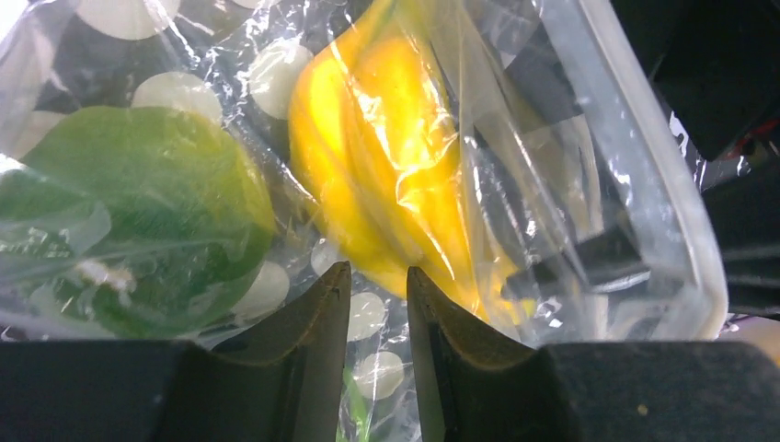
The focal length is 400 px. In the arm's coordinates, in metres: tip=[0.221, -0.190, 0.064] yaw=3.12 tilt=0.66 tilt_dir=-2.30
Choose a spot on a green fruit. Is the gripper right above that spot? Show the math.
Green fruit: at (136, 215)
Where the gripper would land: (372, 267)
Error right in the picture ≈ -0.072 m
Error up in the picture ≈ 0.034 m
Picture right, in the arm's axes = (cos(yaw), sin(yaw)) = (cos(3.12), sin(3.12)) = (-1.000, 0.022)
Picture up, in the arm's axes = (-sin(yaw), cos(yaw)) = (-0.022, -1.000)
Move = error right × picture right + error up × picture up = -0.072 × (-1.000, 0.022) + 0.034 × (-0.022, -1.000) = (0.071, -0.036) m
Goal = tip + move = (0.221, -0.190) + (0.071, -0.036) = (0.292, -0.226) m
Distance to move = √(0.071² + (-0.036)²) = 0.080 m
Lined up (within 0.02 m)? 0.080 ≥ 0.02, so no
